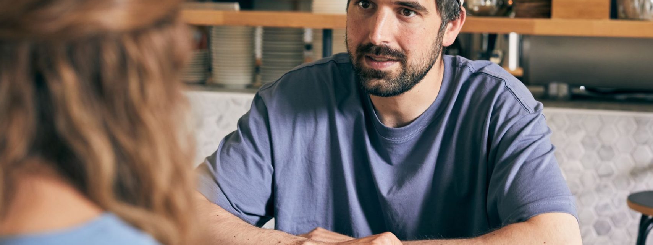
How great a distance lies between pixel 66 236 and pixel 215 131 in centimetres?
224

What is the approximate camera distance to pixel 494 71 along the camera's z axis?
1577 mm

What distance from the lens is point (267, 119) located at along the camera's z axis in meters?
1.55

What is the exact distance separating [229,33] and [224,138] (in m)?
1.25

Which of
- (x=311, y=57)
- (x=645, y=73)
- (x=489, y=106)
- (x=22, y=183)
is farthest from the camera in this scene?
(x=311, y=57)

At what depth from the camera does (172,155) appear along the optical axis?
23.7 inches

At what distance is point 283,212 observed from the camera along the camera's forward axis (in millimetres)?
1542

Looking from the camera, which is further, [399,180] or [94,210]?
[399,180]

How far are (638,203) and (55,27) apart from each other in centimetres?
200

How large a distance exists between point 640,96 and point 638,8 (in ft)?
1.64

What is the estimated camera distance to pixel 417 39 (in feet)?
5.09

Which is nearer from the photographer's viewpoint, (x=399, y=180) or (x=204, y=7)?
(x=399, y=180)

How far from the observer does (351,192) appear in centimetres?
152

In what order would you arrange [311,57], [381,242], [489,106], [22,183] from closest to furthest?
1. [22,183]
2. [381,242]
3. [489,106]
4. [311,57]

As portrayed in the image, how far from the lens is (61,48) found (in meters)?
0.51

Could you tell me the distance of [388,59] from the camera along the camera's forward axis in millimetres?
1543

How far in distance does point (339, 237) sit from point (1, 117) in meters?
0.98

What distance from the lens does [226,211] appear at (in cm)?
145

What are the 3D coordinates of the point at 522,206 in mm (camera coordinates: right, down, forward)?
(382, 165, 1350)

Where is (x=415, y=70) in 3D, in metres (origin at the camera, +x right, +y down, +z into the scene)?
(0.20, -0.12, 1.54)

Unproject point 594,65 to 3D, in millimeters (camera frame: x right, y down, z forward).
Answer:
(971, -208, 2513)

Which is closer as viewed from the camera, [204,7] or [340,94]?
[340,94]

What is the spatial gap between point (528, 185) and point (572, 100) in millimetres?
1403
